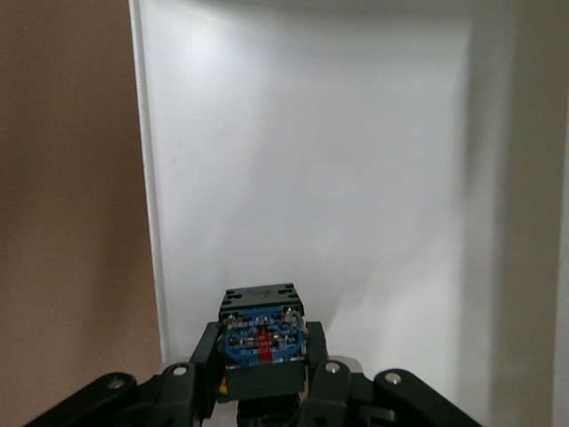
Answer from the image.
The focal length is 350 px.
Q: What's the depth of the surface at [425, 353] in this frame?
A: 18.9 cm
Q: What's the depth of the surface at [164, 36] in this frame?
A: 14.8 cm
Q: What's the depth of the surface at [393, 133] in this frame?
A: 16.8 cm
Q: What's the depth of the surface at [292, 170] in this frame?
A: 16.5 cm
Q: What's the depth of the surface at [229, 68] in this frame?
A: 15.4 cm
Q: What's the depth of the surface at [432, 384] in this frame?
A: 19.3 cm
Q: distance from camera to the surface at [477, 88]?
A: 17.0 cm
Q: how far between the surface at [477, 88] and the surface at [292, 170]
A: 10.2 cm
